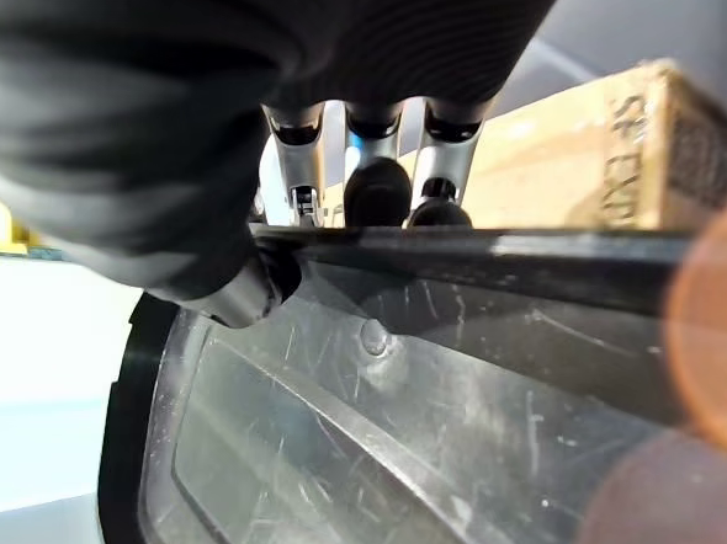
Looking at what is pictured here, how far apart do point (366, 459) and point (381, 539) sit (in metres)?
0.020

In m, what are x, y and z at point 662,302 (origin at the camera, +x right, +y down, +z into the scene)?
(0.053, 0.005, 0.071)

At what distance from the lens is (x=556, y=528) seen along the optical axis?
0.077m

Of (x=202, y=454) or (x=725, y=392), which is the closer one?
(x=725, y=392)

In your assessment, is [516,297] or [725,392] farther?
[516,297]

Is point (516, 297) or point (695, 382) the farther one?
point (516, 297)

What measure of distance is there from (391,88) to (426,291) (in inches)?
1.92

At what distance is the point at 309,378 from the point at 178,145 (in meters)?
0.092

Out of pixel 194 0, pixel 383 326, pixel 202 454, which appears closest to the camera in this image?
pixel 194 0

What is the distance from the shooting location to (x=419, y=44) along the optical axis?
0.226 feet

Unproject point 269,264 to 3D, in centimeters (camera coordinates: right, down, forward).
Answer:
(-3.1, -0.3, 12.6)

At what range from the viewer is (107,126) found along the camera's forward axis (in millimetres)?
45

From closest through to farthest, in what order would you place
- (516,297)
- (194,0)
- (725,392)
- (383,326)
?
(194,0) → (725,392) → (516,297) → (383,326)

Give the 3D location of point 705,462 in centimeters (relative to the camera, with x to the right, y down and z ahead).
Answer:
(5.6, 3.1, 6.5)

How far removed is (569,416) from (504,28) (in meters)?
0.073

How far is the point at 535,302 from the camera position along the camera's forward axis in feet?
0.280

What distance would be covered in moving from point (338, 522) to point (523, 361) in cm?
7.1

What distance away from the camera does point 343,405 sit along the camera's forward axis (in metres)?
0.115

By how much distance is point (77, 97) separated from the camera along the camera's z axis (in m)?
0.042

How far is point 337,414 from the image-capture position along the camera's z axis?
11.6 centimetres

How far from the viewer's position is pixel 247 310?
99 mm

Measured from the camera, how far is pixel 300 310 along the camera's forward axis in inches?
5.27

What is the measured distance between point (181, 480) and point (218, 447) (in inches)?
1.28
